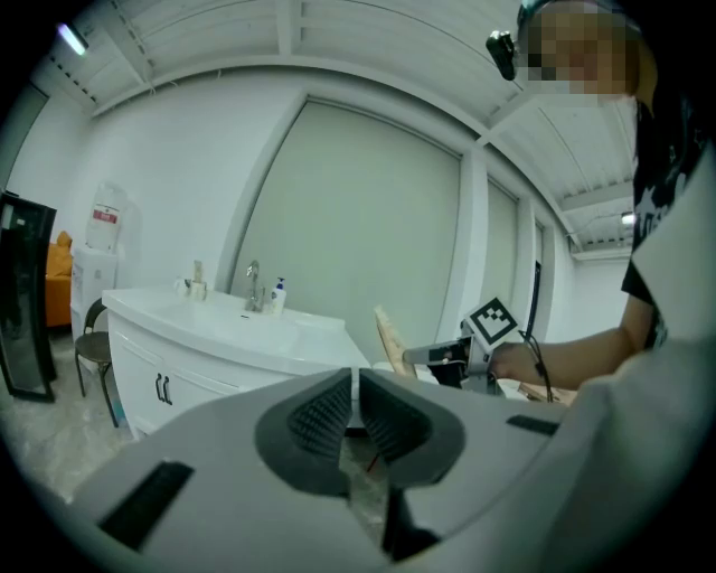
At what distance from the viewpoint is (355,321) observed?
1119 mm

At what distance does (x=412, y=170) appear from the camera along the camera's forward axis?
1220 millimetres

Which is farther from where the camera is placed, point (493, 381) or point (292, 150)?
point (292, 150)

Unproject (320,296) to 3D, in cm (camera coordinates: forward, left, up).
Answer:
(106.2, 23.6, -6.1)

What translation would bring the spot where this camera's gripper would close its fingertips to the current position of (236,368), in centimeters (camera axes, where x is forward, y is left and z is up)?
(27.5, 34.5, -17.7)

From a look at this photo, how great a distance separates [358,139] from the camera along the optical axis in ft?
3.62

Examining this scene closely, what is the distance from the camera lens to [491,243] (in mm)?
1458

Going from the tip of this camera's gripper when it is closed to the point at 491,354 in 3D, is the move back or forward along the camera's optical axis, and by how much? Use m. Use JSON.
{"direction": "forward", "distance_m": 0.072}

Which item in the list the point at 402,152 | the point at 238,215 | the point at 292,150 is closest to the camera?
the point at 238,215

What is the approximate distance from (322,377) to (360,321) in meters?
1.05

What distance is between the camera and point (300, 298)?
1032 millimetres

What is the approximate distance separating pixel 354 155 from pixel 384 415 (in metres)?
1.48

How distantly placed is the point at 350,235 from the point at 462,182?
1.26m

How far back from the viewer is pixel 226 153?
738 mm

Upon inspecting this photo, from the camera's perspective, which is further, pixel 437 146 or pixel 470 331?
pixel 437 146

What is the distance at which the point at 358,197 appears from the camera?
111.3 centimetres

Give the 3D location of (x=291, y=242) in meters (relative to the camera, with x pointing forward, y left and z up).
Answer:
(1.012, 0.418, 0.281)

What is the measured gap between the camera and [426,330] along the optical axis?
49.66 inches

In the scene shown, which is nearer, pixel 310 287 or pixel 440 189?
pixel 310 287

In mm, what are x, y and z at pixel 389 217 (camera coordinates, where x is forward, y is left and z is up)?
(1171, -237, 504)

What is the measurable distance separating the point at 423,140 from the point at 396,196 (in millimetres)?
789

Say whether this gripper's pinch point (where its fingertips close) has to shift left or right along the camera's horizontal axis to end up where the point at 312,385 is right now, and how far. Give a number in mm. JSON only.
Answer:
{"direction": "left", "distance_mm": 31}

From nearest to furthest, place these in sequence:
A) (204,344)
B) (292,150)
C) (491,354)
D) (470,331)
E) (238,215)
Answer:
1. (491,354)
2. (470,331)
3. (204,344)
4. (238,215)
5. (292,150)

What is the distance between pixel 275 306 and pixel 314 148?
1154mm

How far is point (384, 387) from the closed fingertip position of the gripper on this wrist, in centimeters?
3.1

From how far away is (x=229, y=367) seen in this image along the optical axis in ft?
1.25

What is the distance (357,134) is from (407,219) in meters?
0.83
